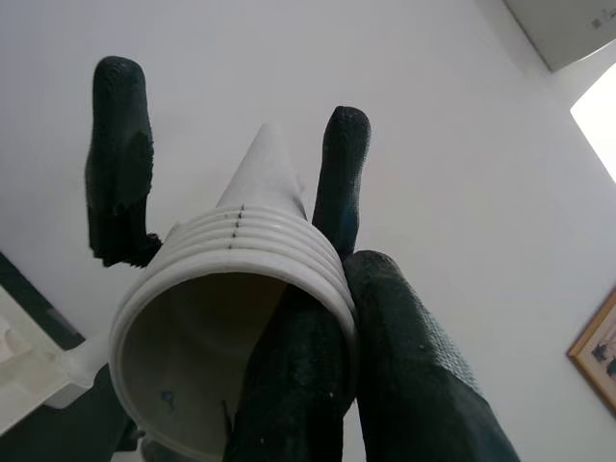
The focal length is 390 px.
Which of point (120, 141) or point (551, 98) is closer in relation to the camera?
point (120, 141)

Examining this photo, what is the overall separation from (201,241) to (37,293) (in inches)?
28.77

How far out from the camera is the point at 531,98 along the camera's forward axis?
3.019 feet

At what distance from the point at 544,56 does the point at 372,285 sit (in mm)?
1165

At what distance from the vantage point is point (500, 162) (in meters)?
0.872

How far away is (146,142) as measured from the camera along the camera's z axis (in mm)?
140

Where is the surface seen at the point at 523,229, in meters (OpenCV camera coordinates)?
(0.480, -0.003, 0.877)

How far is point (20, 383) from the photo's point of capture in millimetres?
366

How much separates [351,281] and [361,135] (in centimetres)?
6.1

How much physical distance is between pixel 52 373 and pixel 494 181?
0.856 m

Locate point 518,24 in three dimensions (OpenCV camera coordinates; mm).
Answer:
(496, -491, 924)

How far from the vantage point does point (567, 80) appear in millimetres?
967

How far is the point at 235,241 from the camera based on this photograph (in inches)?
2.72

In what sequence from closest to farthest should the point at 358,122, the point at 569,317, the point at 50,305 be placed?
the point at 358,122 → the point at 50,305 → the point at 569,317

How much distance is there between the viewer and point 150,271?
0.225 feet

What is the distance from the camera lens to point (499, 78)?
89.1 cm

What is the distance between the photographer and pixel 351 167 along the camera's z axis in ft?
0.414

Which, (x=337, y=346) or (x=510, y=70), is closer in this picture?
(x=337, y=346)

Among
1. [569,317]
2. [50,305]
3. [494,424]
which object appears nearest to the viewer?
[494,424]

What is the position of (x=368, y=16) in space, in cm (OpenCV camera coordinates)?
(12.3, -44.8, 81.5)

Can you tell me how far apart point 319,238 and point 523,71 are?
1043 mm

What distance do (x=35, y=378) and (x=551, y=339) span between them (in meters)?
0.956

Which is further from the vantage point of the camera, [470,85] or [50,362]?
[470,85]
